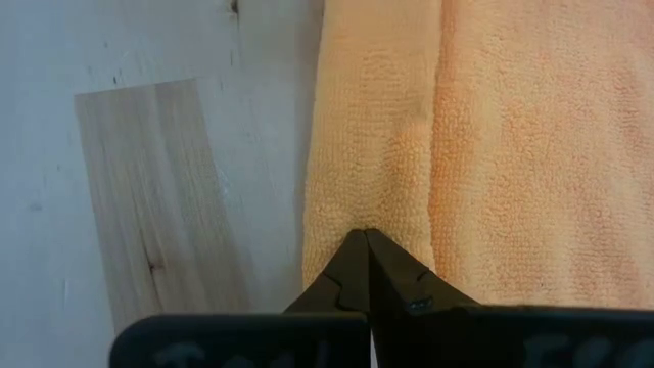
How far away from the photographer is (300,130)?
0.385 ft

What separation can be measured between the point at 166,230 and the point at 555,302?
143 mm

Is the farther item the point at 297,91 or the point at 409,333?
the point at 297,91

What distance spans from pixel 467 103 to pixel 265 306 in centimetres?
10.5

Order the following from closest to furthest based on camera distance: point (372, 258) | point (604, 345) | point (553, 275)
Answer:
1. point (604, 345)
2. point (372, 258)
3. point (553, 275)

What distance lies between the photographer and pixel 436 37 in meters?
0.122

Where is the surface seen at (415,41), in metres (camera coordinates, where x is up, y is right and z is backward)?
(0.053, 0.032, -0.119)

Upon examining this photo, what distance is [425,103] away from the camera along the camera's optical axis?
0.118 meters

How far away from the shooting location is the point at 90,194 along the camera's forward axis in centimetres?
10.2

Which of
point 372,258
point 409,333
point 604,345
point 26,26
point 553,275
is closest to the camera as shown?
point 604,345

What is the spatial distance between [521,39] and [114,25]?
6.17 inches

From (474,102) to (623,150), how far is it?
73 millimetres

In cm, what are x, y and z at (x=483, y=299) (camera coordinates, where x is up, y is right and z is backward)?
(-4.1, 5.6, -11.9)

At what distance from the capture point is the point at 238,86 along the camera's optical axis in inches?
4.53

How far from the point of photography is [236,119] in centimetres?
11.4

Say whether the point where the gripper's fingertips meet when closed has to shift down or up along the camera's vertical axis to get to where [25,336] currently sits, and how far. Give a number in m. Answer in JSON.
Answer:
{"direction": "down", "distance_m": 0.025}

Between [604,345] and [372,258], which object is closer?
[604,345]

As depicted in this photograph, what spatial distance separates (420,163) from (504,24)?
7.8cm

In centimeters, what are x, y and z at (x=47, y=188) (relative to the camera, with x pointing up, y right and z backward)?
(-0.1, -8.6, -10.0)

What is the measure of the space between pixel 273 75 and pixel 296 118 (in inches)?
0.69

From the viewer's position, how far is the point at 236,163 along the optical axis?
112mm

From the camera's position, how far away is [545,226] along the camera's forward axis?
130 millimetres

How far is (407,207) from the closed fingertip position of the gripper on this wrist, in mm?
20

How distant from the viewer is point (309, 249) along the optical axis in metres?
0.109

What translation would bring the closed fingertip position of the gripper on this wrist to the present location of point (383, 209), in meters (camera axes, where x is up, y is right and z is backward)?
(0.011, 0.008, -0.002)

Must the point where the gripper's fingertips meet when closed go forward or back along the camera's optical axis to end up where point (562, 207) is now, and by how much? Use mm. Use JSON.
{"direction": "forward", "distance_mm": 23}

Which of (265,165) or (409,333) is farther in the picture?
(265,165)
